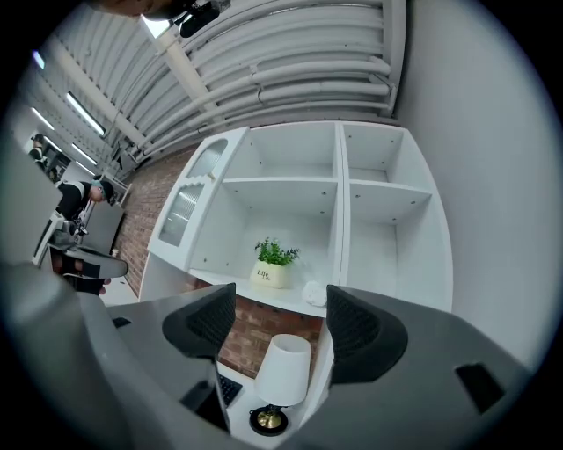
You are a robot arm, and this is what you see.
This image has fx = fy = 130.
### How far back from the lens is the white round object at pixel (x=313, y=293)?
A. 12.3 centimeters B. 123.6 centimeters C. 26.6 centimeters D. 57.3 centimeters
C.

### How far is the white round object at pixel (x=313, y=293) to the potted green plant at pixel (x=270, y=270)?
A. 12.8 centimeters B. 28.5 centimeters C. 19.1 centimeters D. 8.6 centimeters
C.

